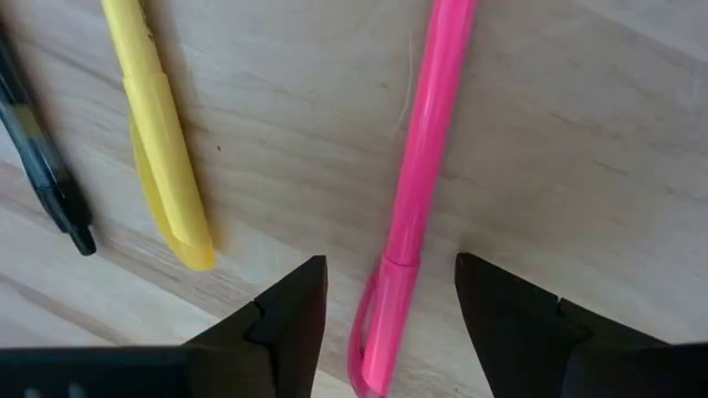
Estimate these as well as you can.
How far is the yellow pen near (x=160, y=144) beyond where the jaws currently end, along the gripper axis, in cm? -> The fingertips would draw level with the yellow pen near (x=160, y=144) after a forward move of 1.1 centimetres.
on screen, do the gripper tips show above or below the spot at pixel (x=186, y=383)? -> In the picture, the gripper tips are above the spot at pixel (x=186, y=383).
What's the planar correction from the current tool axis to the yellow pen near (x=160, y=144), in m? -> The alignment correction needed for the yellow pen near (x=160, y=144) in the gripper frame is 0.070 metres to the left and 0.035 metres up.
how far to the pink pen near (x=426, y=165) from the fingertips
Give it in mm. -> Right now, the pink pen near (x=426, y=165) is 33 millimetres from the gripper tips.
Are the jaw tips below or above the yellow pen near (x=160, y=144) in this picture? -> The jaw tips appear below the yellow pen near (x=160, y=144) in the picture.
